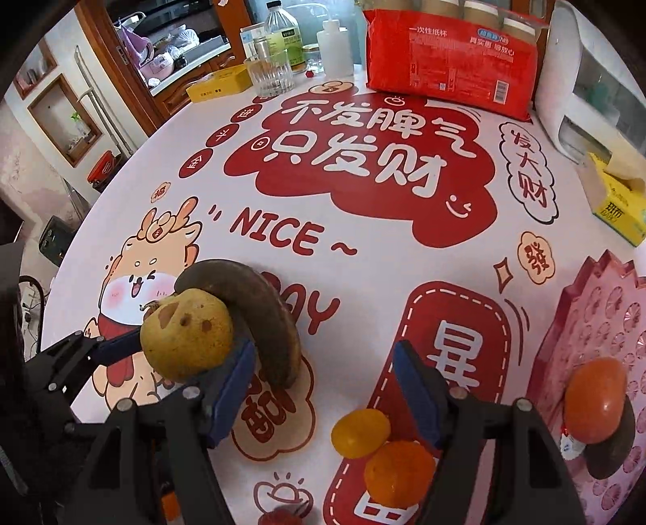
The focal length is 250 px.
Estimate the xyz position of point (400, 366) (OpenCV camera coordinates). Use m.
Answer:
(0.035, 0.040, 0.103)

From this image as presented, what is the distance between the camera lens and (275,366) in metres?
0.149

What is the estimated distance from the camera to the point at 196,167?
0.294 meters

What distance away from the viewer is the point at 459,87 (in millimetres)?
247

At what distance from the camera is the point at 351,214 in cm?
21.3

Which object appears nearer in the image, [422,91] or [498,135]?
[498,135]

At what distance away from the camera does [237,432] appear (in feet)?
0.493

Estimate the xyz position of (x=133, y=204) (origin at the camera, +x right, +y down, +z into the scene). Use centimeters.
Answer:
(-30.7, -11.9, 29.8)

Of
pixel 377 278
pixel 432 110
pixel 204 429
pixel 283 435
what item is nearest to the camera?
pixel 204 429

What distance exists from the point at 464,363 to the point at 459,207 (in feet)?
0.457

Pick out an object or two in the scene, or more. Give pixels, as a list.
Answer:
- pink tray (597, 306)
- red-orange fruit (594, 399)

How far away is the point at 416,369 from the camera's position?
8.9 centimetres

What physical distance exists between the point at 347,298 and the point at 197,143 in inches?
14.31

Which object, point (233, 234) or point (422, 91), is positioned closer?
point (233, 234)

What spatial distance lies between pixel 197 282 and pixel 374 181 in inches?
7.27

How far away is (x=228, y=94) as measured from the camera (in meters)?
0.410

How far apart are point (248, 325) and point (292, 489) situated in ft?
0.416

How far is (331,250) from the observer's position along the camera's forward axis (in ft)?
0.657
